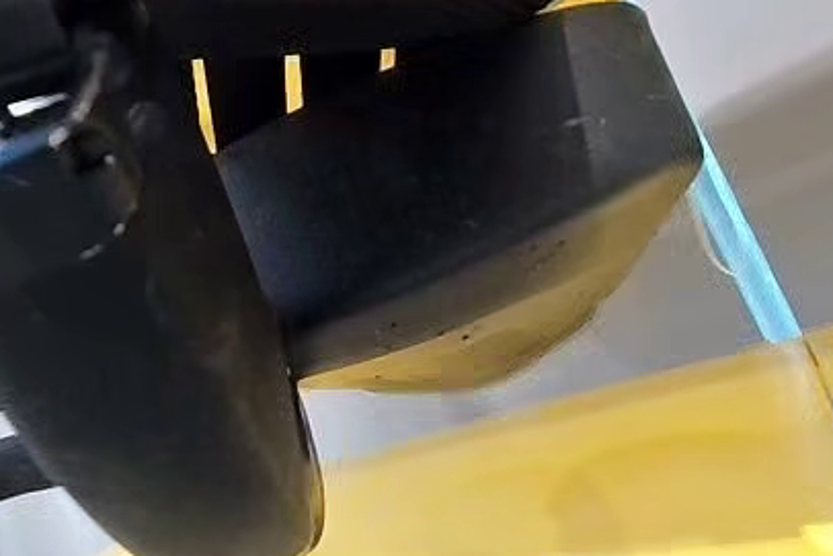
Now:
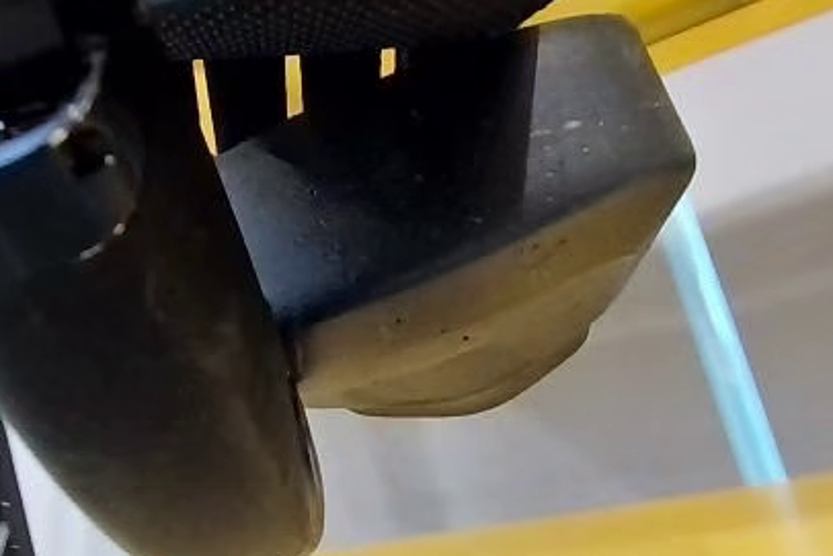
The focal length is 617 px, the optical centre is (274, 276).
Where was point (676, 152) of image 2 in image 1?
on the gripper
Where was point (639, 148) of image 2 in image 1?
on the gripper
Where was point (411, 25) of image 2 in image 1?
on the gripper
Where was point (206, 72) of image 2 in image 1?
on the gripper
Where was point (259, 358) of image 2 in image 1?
on the gripper
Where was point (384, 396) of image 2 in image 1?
on the gripper
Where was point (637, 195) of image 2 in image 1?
on the gripper
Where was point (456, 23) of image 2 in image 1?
on the gripper
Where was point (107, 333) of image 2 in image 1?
on the gripper
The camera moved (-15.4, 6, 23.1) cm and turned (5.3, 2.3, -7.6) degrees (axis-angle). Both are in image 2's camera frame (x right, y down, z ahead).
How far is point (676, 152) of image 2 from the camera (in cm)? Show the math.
In image 1: it moves with the camera, so can't triangulate
Depth by eye ≈ 7.9 cm
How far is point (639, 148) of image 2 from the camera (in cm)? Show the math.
In image 1: it moves with the camera, so can't triangulate
Depth by eye ≈ 7.9 cm
